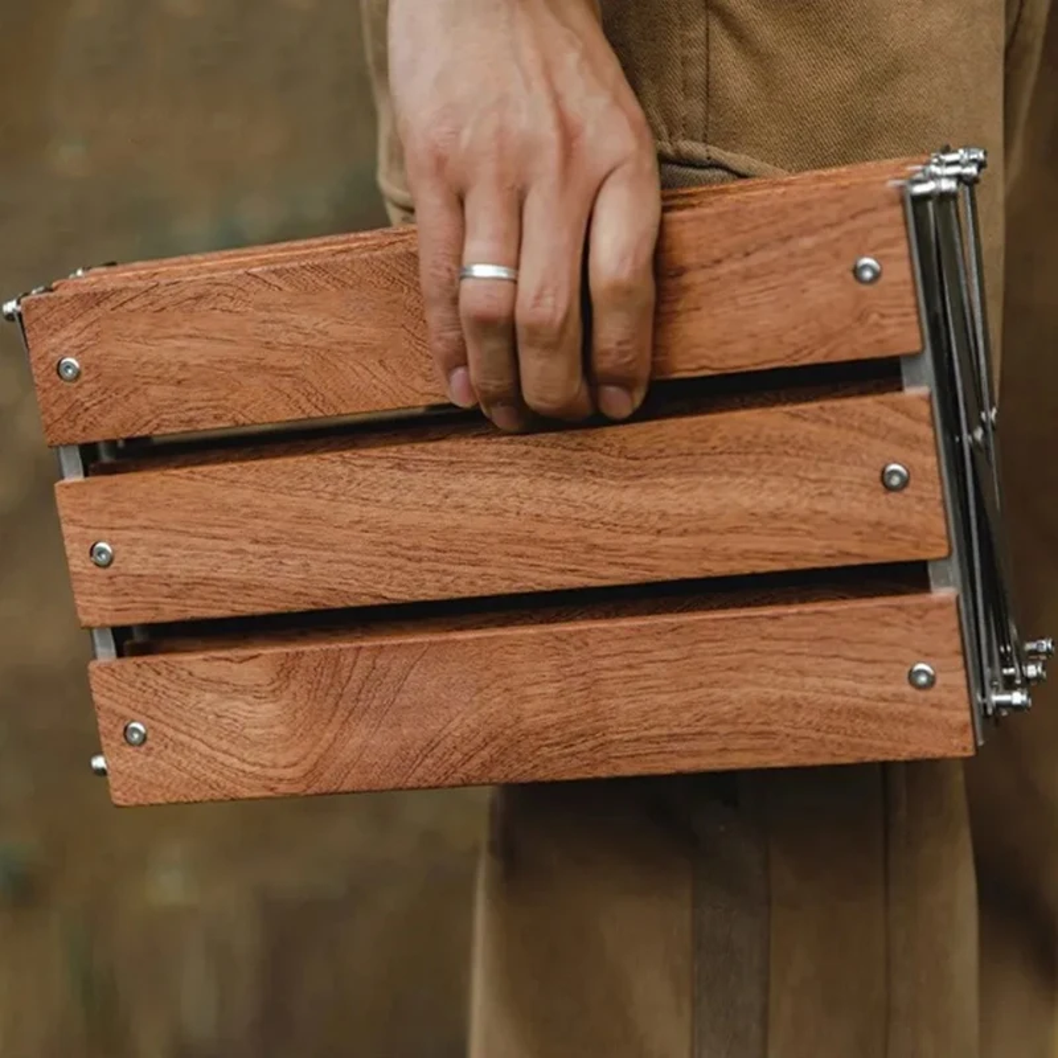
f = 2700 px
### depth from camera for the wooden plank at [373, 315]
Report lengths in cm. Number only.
90.5

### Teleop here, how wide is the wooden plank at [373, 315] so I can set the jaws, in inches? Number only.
2.3

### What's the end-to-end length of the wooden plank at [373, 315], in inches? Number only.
11.6

